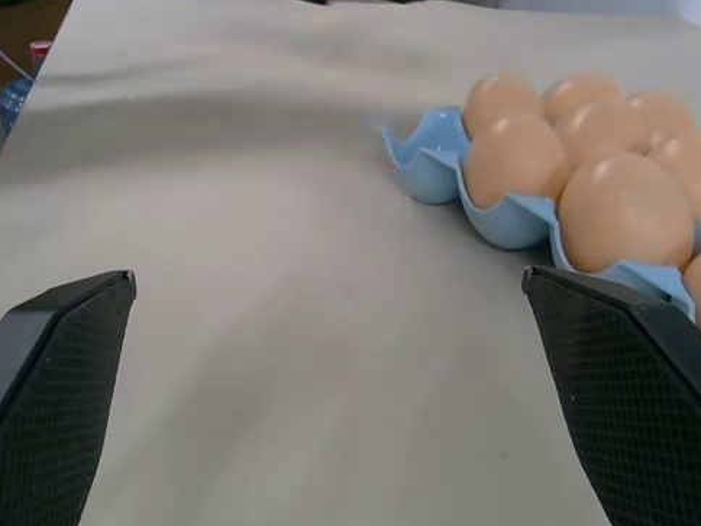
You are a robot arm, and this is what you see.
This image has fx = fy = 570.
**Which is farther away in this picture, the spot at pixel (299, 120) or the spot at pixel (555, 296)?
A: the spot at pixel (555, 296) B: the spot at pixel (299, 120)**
B: the spot at pixel (299, 120)

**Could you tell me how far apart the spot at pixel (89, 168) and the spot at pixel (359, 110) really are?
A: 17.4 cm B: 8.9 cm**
A: 17.4 cm

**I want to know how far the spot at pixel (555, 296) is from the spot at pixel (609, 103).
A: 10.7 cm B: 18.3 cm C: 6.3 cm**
B: 18.3 cm

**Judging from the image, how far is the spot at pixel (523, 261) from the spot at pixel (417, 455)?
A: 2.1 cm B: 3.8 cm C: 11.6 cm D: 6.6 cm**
C: 11.6 cm

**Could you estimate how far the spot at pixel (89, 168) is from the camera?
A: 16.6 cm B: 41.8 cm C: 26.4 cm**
C: 26.4 cm

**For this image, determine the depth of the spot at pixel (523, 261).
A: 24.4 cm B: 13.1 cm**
A: 24.4 cm

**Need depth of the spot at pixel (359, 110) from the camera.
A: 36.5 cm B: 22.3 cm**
A: 36.5 cm

